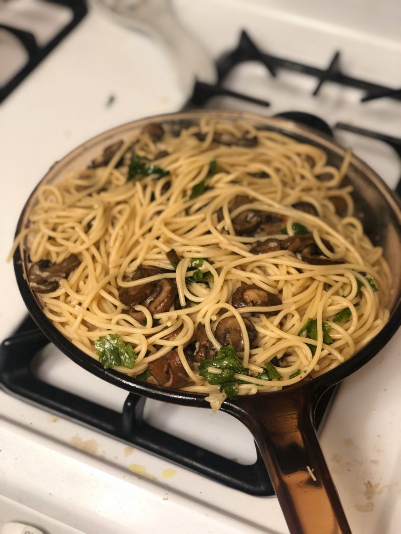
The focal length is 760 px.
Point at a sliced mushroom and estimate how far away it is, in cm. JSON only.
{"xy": [229, 139], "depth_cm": 56.8}
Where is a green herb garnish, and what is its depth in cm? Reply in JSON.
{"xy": [226, 369], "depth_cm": 43.2}
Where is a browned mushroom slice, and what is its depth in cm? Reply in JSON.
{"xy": [51, 273], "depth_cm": 48.9}
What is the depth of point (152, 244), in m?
0.497
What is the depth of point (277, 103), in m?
0.620
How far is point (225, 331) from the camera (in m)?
0.449
